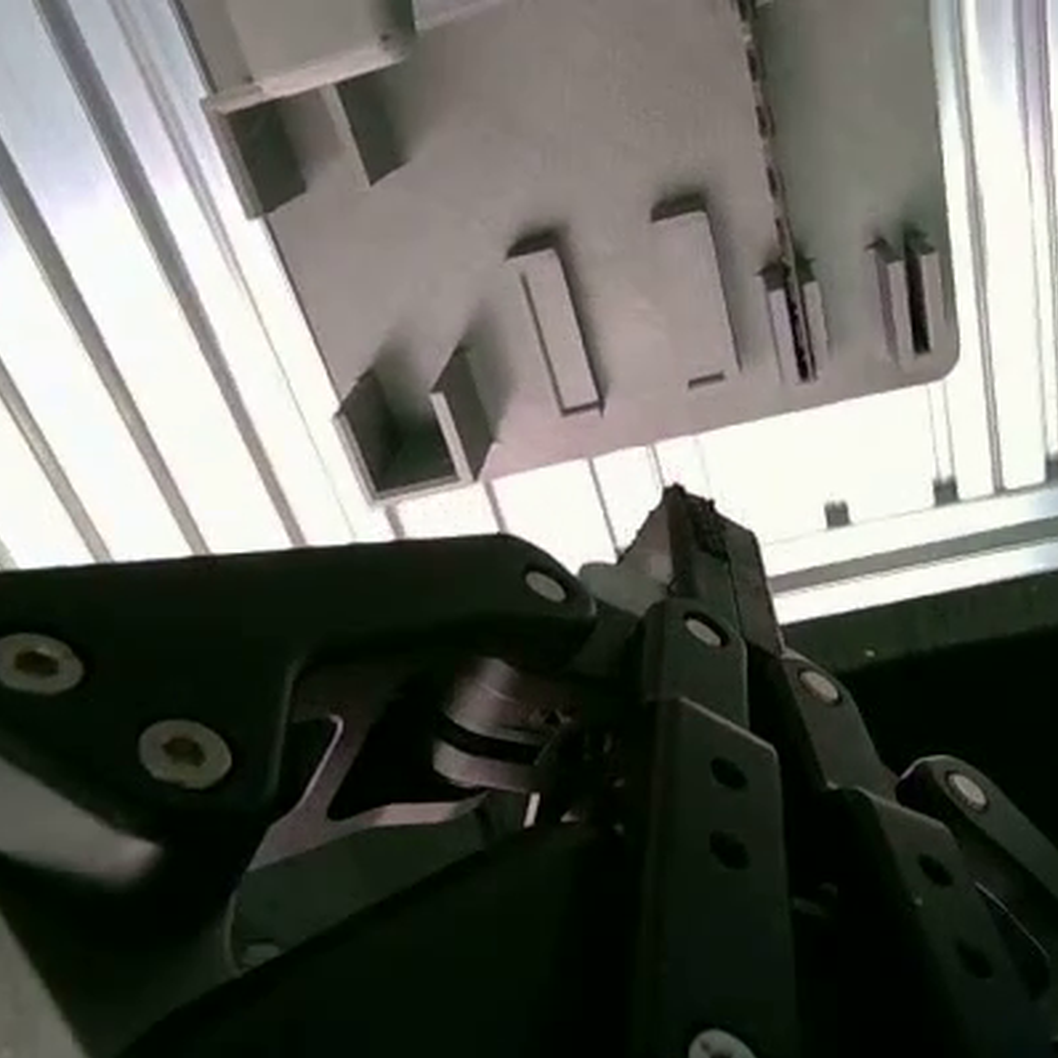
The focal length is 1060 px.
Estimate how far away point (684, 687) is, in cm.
10.9
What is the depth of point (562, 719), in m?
0.11
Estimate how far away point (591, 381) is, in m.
0.35
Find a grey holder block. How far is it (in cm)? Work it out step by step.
Position in the image: (538, 264)
Opposite edges: (531, 240), (584, 412)
Size in the image = sqrt((584 - 531)**2 + (412 - 240)**2) = 180 px
Physical size ~ 5.7 cm
Distance from the camera = focal length * physical size / size in the image = 1060 * 5.7 / 180 = 33.6 cm
